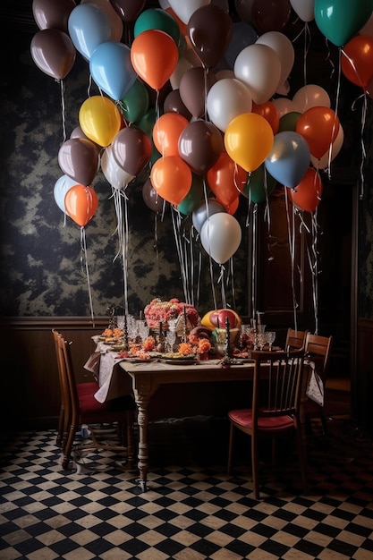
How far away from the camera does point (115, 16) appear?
10.9ft

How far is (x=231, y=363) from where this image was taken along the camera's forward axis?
3.22m

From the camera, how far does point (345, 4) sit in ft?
8.41

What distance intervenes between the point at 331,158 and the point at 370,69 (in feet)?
2.13

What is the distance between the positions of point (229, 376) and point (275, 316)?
2.79 meters

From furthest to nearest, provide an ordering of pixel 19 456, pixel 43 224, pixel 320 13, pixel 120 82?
pixel 43 224, pixel 19 456, pixel 120 82, pixel 320 13

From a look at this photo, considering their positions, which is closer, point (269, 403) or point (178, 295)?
point (269, 403)

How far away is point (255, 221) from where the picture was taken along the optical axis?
520cm

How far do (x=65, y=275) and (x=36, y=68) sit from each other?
6.04 ft

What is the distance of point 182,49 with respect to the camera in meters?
3.56

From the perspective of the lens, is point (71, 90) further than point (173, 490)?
Yes

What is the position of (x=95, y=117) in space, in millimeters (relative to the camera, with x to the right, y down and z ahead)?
(-588, -1046, 3326)

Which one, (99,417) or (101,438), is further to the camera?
(101,438)

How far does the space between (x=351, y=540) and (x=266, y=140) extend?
2.13m

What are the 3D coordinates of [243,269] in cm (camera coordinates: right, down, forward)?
(57, -10, 512)

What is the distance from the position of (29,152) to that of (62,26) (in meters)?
1.47

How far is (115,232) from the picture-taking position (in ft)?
15.5

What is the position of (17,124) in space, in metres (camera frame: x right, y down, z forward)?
(-1.47, -1.35, 4.50)

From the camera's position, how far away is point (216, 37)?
2.92 metres

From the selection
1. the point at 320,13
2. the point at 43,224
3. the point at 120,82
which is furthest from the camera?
the point at 43,224

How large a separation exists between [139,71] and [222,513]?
256 cm

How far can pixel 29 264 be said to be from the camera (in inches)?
179

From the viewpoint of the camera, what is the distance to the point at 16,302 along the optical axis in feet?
14.8
